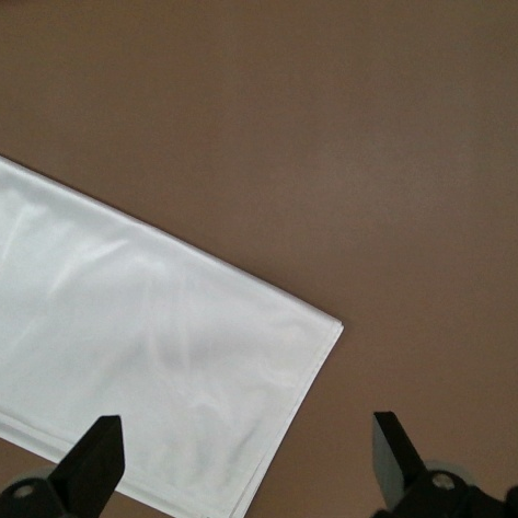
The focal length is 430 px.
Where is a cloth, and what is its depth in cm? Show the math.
Pixel: (71, 314)
Edges: (30, 449), (136, 221)
Span in pixels = √((136 - 30)² + (449 - 221)²) = 251 px
Real span ≈ 35.9 cm
Depth = focal length · real span / span in pixels = 430 · 35.9 / 251 = 61.5 cm
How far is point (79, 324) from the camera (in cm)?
57.7
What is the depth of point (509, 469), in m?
0.574
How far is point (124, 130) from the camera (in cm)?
55.5
